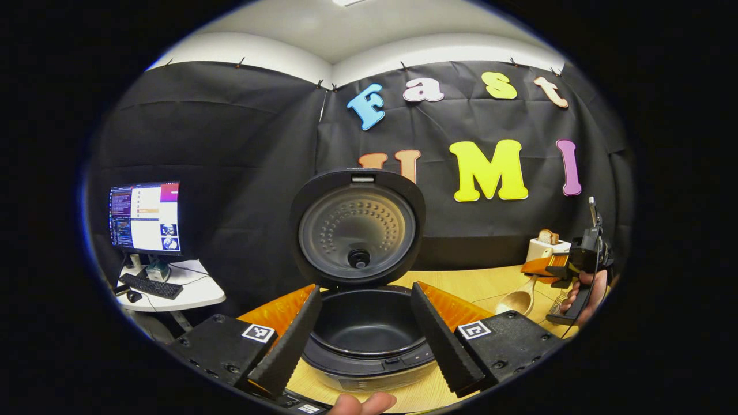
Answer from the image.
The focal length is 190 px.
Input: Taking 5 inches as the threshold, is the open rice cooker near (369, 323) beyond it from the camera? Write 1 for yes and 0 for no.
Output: 1
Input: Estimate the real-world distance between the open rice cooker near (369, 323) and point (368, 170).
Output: 12.9 inches.
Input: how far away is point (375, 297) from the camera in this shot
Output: 12.2 inches.
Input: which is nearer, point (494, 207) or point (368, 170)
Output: Point (368, 170).
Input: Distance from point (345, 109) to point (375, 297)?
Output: 43.5 inches.
